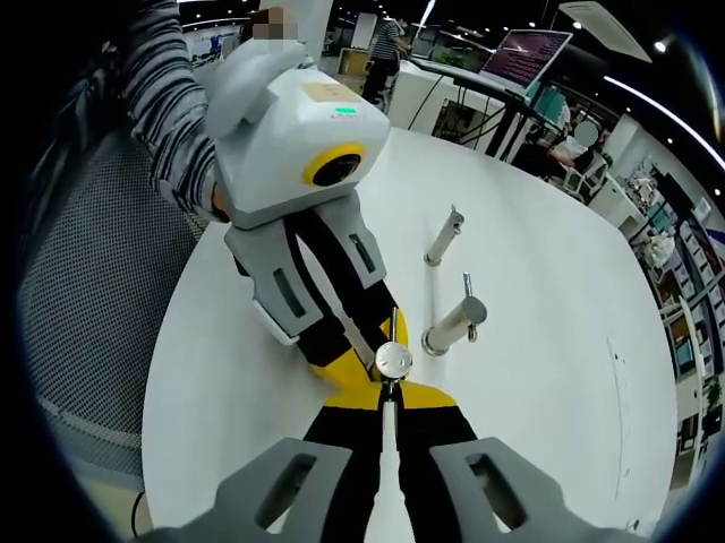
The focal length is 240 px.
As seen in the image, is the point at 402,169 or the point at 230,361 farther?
the point at 402,169

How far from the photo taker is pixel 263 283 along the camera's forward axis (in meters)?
0.107

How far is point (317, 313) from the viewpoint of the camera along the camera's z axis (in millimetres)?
120

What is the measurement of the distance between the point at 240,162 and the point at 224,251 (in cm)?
16.4

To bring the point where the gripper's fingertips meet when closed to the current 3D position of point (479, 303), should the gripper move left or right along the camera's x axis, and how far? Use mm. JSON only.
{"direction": "right", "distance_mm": 62}

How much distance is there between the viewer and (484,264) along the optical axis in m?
0.260

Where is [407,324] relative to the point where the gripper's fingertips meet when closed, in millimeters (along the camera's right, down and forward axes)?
(22, -22, 74)

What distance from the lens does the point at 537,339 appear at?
21.5cm

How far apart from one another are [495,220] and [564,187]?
89.51 inches

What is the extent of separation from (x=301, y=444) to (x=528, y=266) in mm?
323

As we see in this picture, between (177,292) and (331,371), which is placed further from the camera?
(177,292)

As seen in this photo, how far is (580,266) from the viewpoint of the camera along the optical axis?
1.048 feet

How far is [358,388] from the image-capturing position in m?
0.101

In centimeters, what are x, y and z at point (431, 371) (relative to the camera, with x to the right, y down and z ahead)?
(4.3, 7.6, 17.9)

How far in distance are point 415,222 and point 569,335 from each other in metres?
0.249

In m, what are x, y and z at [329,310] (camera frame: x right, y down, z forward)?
(-0.026, 0.018, 0.126)

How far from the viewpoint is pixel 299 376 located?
15.8 cm

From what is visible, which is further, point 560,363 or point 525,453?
point 560,363

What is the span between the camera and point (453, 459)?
0.047 m

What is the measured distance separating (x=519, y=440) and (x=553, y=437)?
0.054 m

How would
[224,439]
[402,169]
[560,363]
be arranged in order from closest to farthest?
1. [224,439]
2. [560,363]
3. [402,169]

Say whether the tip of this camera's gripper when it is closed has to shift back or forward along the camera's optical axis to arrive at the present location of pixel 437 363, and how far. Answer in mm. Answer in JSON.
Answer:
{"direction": "forward", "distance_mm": 58}

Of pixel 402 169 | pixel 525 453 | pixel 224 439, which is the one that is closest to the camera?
pixel 224 439

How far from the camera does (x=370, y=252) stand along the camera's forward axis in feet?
0.490

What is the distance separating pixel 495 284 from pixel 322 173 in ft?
0.742

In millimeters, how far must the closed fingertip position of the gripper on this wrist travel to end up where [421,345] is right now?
73

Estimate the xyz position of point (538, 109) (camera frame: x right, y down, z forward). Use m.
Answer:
(1.127, -1.170, 1.069)
